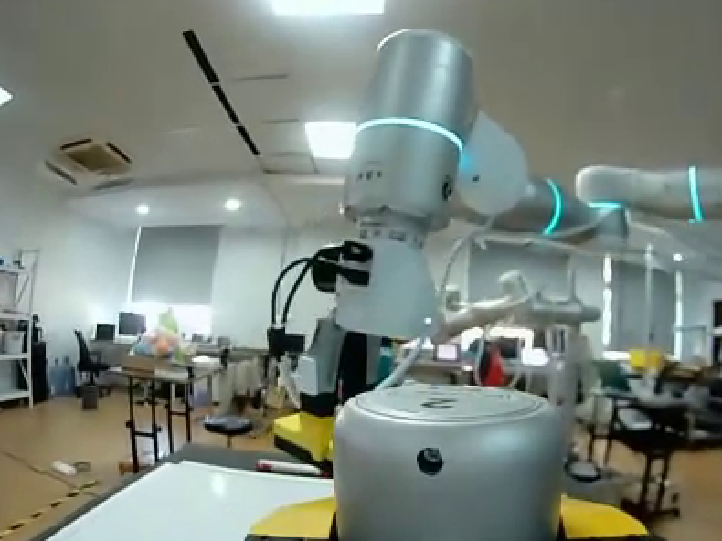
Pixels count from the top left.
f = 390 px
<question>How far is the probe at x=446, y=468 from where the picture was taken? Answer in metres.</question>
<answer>around 0.06 metres</answer>
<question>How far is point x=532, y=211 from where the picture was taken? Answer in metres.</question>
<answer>around 0.52 metres</answer>
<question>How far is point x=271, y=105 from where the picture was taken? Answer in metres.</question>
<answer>around 2.77 metres</answer>
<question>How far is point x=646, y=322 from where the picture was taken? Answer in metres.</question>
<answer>around 3.77 metres</answer>
